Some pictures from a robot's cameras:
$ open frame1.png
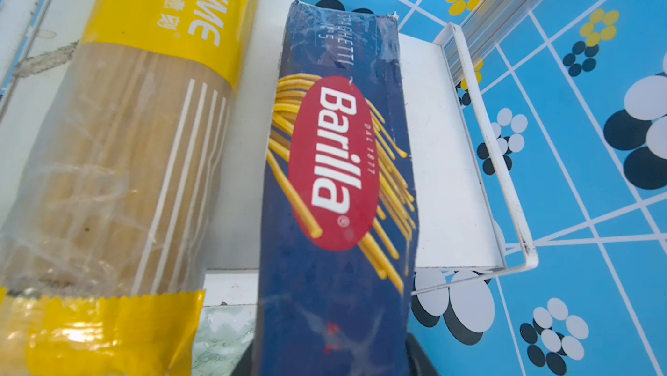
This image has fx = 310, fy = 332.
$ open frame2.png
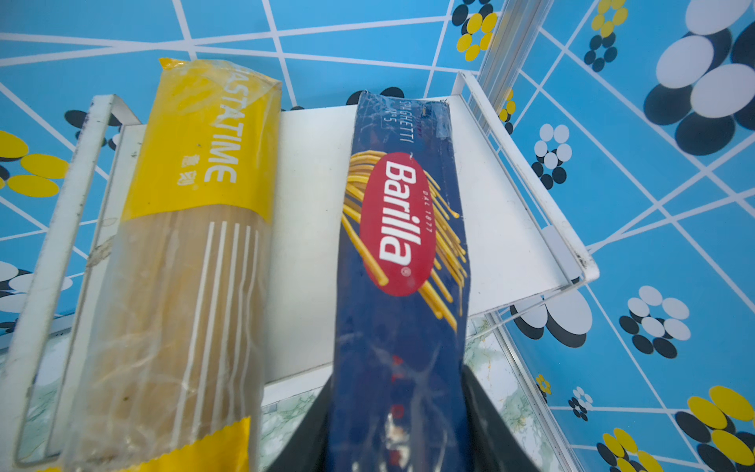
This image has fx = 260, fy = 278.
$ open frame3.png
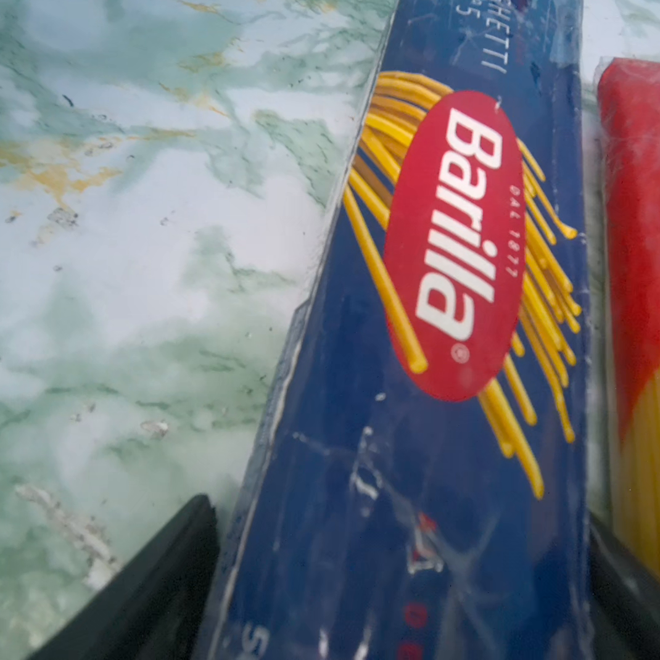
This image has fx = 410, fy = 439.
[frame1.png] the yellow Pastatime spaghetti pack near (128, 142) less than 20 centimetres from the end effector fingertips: yes
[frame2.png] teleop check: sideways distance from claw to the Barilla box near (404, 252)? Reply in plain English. Best guess: 0.3 centimetres to the right.
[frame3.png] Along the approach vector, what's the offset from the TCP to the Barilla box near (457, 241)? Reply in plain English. 2.5 centimetres in the pointing direction.
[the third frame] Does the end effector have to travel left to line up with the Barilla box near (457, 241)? no
